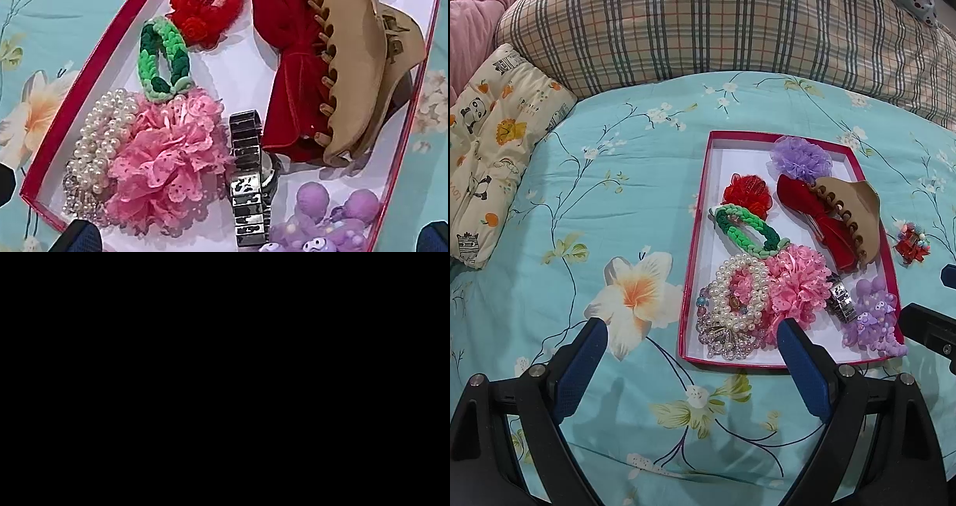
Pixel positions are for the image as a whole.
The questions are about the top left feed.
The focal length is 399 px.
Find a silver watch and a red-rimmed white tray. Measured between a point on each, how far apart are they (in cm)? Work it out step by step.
Silver watch: at (252, 179), depth: about 20.3 cm
Red-rimmed white tray: at (113, 49), depth: about 27.9 cm
Offset in the image plane: about 13.0 cm
Depth offset = 27.9 - 20.3 = 7.6 cm
Straight-line distance = sqrt(offset in the image plane^2 + depth offset^2) = sqrt(13.0^2 + 7.6^2) = 15.1 cm
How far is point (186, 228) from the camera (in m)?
0.219
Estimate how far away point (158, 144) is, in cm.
20.1
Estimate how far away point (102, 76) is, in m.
0.275
